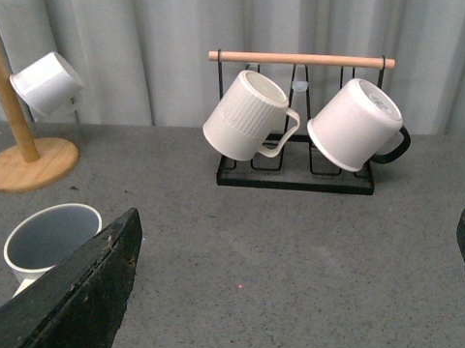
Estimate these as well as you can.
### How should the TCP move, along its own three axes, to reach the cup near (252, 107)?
Left 19 mm / down 142 mm / forward 351 mm

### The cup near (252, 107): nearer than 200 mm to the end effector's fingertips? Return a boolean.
False

